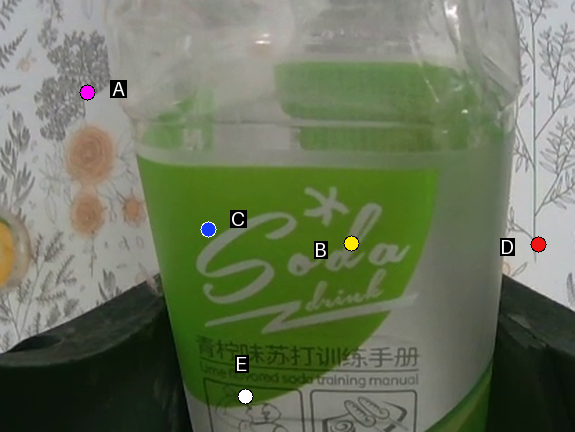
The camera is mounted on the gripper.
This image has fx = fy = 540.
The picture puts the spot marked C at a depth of 0.078 meters.
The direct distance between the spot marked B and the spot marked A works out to 0.370 meters.
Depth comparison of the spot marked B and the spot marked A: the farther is the spot marked A.
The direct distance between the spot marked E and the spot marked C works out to 0.029 meters.
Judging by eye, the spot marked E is 0.089 meters from the camera.
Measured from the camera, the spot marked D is 0.299 meters away.
